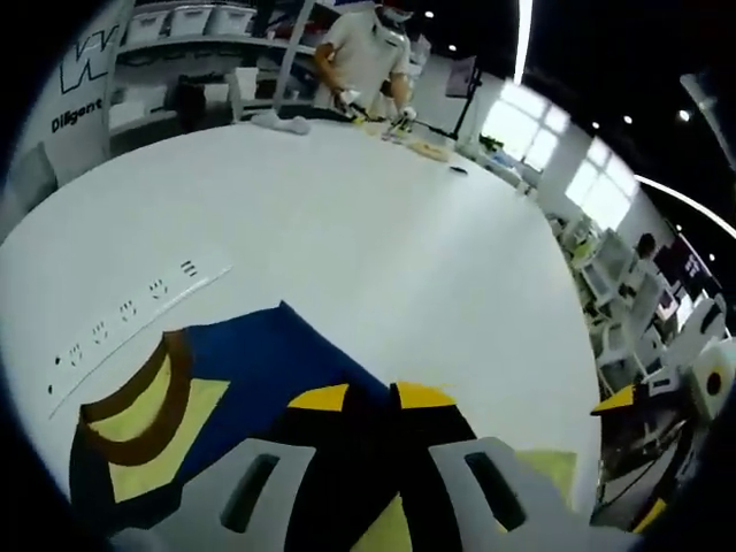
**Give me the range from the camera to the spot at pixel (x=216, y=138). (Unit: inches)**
It's about 19.8 in away.

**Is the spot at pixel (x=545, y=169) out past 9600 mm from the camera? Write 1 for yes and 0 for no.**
0

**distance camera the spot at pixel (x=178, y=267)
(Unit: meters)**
Close to 0.203 m.

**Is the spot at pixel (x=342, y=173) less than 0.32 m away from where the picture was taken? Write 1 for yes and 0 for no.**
0

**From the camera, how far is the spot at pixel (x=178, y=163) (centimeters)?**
I'd estimate 35.4 cm.

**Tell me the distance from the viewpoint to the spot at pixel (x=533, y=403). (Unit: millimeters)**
217 mm or so.

